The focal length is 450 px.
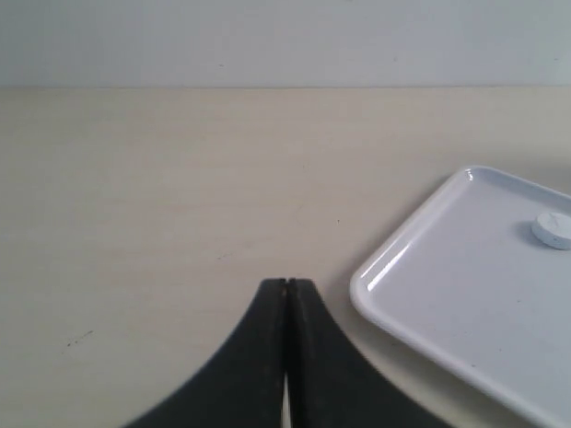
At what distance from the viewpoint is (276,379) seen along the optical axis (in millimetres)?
75

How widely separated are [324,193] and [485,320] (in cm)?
18.9

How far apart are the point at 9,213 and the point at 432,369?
0.384m

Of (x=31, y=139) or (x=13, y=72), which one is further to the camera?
(x=13, y=72)

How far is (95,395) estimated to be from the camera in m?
0.286

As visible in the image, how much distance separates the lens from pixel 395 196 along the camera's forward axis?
17.97 inches

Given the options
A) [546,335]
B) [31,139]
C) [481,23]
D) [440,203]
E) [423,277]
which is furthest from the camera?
[481,23]

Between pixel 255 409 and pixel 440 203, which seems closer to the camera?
pixel 255 409

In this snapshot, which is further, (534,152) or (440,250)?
(534,152)

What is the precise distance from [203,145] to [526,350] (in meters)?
0.378

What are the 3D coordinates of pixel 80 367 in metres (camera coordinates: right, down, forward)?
(-0.132, 0.099, 0.300)

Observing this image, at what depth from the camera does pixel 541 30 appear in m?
0.644

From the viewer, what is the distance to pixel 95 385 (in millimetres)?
291

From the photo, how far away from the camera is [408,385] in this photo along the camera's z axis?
0.968 ft

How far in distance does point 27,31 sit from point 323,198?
18.33 inches

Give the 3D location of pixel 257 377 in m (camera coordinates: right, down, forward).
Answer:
(-0.004, 0.026, 0.074)

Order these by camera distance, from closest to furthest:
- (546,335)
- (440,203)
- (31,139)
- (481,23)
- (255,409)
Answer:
(255,409)
(546,335)
(440,203)
(31,139)
(481,23)

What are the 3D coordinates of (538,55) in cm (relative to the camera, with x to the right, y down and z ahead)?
(37.5, -23.6, 66.9)

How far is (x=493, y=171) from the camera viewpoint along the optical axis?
0.482 m

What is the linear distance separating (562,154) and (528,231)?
0.179 meters

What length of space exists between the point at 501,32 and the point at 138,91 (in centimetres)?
52.6

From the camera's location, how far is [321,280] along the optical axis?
36.4 centimetres

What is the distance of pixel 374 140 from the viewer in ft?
1.804
